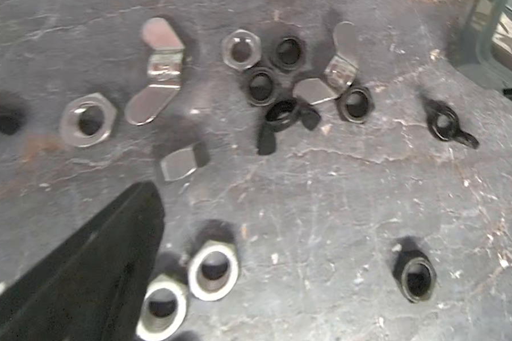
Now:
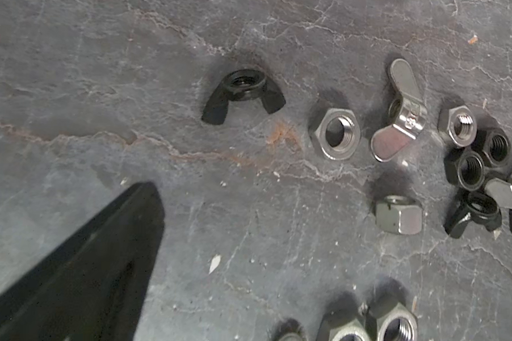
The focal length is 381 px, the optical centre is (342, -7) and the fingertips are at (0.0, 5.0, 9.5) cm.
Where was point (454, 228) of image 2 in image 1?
[264, 146]
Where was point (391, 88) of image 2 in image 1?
[149, 50]
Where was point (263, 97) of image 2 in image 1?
out of view
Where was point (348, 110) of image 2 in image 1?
[96, 94]
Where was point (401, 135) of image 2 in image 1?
[160, 90]
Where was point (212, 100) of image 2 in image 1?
out of view
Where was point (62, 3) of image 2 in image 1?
out of view
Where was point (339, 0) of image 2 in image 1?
out of view
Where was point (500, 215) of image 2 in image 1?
[310, 112]
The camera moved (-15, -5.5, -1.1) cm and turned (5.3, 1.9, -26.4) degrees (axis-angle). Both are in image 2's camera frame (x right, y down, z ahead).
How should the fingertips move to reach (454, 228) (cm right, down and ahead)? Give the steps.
In image 1: (264, 146)
Lens distortion: small
With the camera's turn undone = (264, 146) rotated by (-5.3, -1.9, 26.4) degrees = (177, 132)
Parallax in x = 177 - 454 = -277 px
Pixels from centre = 177 - 342 = -165 px
Depth = (focal length · move right - pixels from centre · move ahead) / parallax = (381 · (-15) - (-165) · (-1.1)) / (-277) = (-5715 - 181.5) / (-277) = -5896.5 / (-277) = 21.3 cm
Right of the camera ≈ 6.3 cm
Down from the camera ≈ 12.4 cm
From the fingertips = (right, down, depth) - fingertips = (6.3, 12.4, 21.3) - (0.0, 5.0, 9.5) = (6.3, 7.4, 11.8) cm
Between the fingers? no
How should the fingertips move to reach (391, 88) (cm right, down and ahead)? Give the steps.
In image 1: (149, 50)
Lens distortion: small
With the camera's turn undone = (149, 50) rotated by (-5.3, -1.9, 26.4) degrees = (118, -11)
Parallax in x = 118 - 391 = -273 px
Pixels from centre = 118 - 342 = -224 px
Depth = (focal length · move right - pixels from centre · move ahead) / parallax = (381 · (-15) - (-224) · (-1.1)) / (-273) = (-5715 - 246.4) / (-273) = -5961.4 / (-273) = 21.8 cm
Right of the camera ≈ 2.8 cm
Down from the camera ≈ 5.1 cm
From the fingertips = (right, down, depth) - fingertips = (2.8, 5.1, 21.8) - (0.0, 5.0, 9.5) = (2.8, 0.1, 12.3) cm
Between the fingers? no
